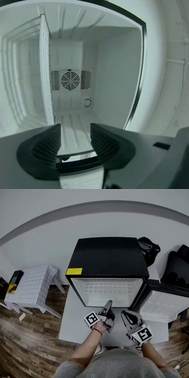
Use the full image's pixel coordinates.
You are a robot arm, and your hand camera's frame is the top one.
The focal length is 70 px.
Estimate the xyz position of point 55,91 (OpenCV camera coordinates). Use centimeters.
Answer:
(-17.6, -0.9, 30.6)

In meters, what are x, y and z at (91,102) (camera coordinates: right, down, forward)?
(-0.013, 0.043, 0.408)

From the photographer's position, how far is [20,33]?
106 mm

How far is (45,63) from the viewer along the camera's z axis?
133mm

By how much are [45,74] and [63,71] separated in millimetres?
157

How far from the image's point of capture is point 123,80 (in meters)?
0.23

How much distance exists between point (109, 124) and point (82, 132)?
0.12 meters

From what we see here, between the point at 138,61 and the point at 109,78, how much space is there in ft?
0.40

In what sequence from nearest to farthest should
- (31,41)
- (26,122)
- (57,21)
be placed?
(57,21) < (31,41) < (26,122)

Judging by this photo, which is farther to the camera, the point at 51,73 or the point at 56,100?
the point at 56,100

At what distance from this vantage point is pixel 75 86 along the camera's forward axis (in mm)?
337

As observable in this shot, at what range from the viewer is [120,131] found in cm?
8.0

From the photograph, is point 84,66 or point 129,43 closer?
point 129,43

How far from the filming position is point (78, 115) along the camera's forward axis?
36.2 cm

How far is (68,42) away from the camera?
0.824 feet

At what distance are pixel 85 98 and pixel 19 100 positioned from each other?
317mm

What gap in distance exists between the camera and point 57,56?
10.04 inches
